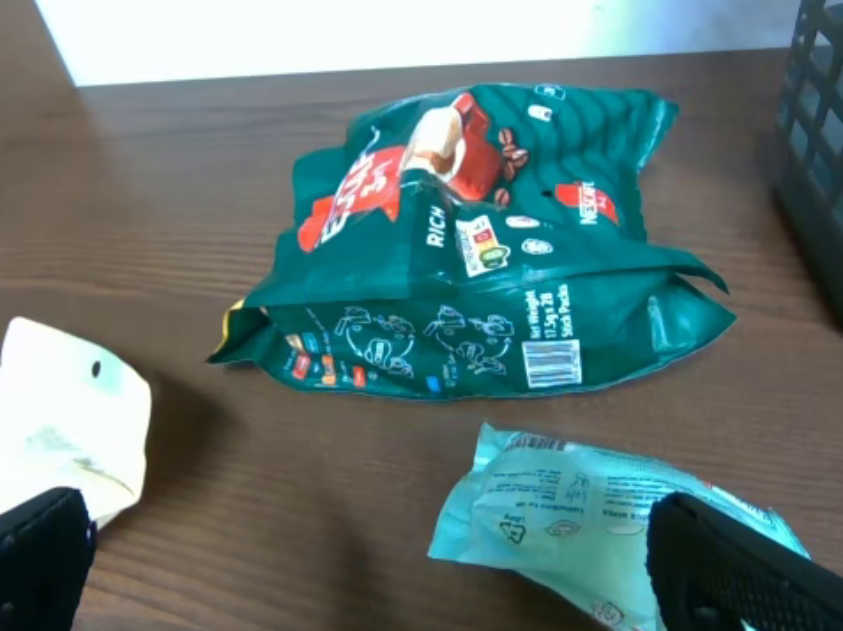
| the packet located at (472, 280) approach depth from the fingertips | 5.7 in |
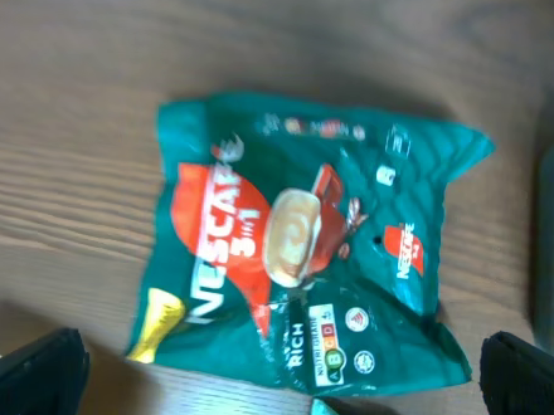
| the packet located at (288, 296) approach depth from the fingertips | 4.8 in |
